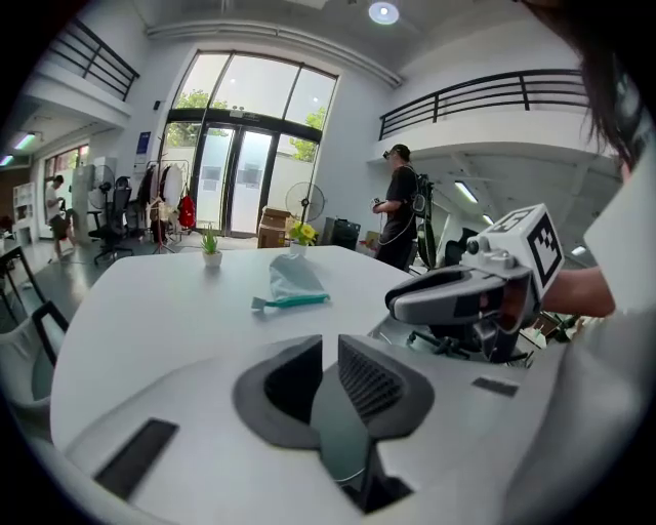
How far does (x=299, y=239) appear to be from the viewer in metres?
0.619

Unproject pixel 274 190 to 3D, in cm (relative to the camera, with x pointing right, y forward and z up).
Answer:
(-118.7, 310.1, 153.7)

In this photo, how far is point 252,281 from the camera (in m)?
0.408

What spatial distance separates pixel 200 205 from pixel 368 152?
4.012 meters

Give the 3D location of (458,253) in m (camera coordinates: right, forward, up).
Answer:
(1.082, 1.059, 0.054)

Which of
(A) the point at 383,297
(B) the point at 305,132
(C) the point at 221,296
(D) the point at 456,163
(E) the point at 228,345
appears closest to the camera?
(E) the point at 228,345

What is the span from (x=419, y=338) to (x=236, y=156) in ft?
14.084

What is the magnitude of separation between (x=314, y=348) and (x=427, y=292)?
4.18 inches

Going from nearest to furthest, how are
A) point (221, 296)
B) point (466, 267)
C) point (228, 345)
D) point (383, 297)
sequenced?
point (466, 267)
point (228, 345)
point (221, 296)
point (383, 297)

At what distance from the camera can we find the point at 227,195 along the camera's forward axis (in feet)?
9.107

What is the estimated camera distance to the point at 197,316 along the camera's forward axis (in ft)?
0.768

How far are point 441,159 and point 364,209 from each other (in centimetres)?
204.6

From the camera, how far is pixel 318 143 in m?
2.981

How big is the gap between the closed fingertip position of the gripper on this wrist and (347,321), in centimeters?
24.9

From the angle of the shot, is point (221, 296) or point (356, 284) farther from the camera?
point (356, 284)

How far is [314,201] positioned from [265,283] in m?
3.077

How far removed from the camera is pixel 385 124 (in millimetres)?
2902

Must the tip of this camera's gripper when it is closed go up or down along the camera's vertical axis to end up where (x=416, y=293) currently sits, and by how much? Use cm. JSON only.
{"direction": "up", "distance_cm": 2.3}

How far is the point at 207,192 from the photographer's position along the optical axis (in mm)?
2610

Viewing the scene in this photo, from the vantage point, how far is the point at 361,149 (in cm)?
312.7

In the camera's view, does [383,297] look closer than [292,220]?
Yes

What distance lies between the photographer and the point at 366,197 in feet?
11.774

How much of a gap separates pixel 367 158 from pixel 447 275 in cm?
404.3

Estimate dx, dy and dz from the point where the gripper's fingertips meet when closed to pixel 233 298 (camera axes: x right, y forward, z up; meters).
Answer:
(-0.226, 0.206, -0.035)

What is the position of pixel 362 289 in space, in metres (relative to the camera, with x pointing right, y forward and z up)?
(0.115, 0.513, -0.100)

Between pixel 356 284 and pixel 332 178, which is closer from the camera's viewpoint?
pixel 356 284

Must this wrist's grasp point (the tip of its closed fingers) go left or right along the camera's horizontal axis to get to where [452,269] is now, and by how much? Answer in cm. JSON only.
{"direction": "right", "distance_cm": 13.7}
